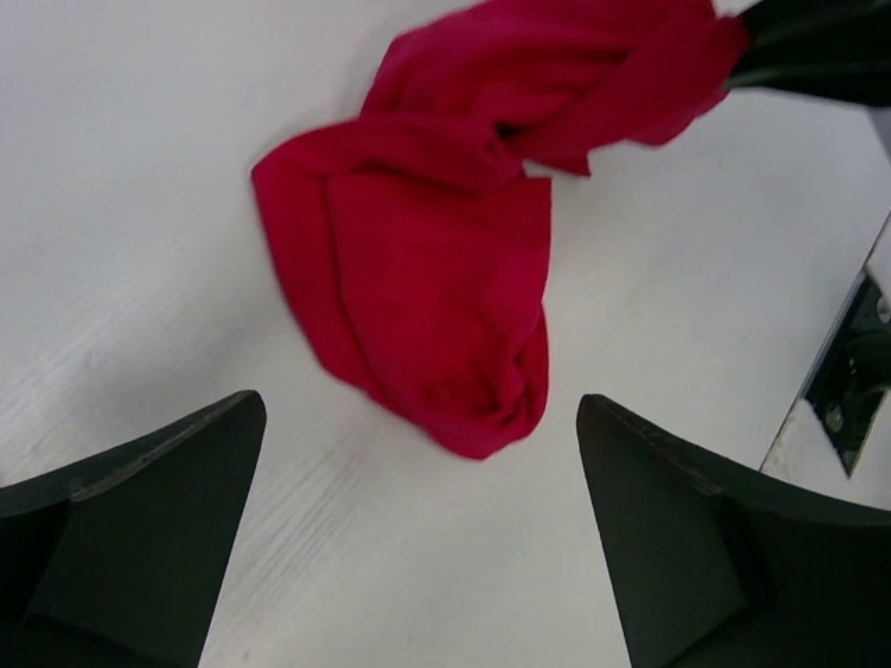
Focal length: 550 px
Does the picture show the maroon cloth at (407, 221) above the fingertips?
Yes.
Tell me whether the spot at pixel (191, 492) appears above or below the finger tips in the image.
Below.
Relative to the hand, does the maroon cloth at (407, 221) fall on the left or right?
Left.
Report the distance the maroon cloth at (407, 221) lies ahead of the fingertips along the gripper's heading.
153 mm.
